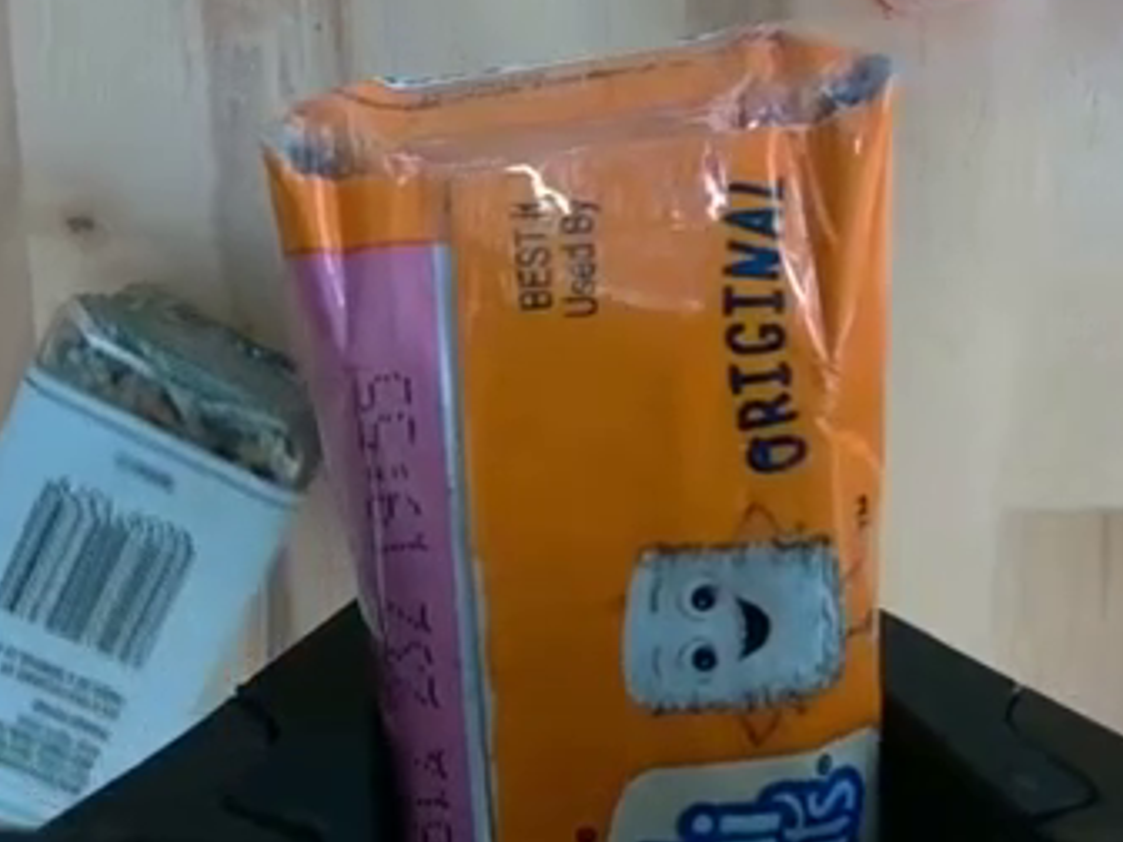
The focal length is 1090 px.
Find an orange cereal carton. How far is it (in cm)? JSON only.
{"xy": [589, 232], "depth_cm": 6.5}
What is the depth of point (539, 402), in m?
0.067
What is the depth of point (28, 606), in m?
0.154
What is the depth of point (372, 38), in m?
0.184
